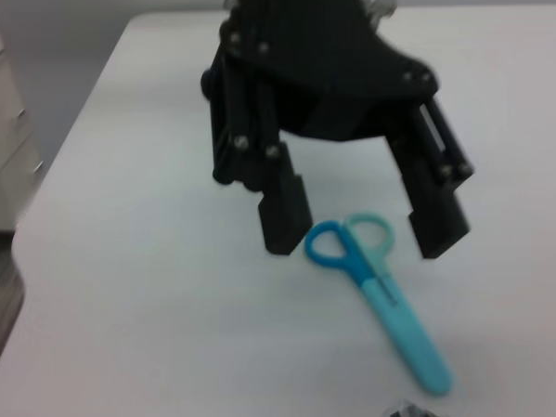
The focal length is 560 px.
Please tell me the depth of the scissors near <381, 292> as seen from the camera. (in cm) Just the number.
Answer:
28.6
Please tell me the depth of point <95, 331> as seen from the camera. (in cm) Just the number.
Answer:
27.8
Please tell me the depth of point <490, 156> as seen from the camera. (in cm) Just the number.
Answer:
39.6
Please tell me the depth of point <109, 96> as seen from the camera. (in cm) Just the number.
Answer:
48.0
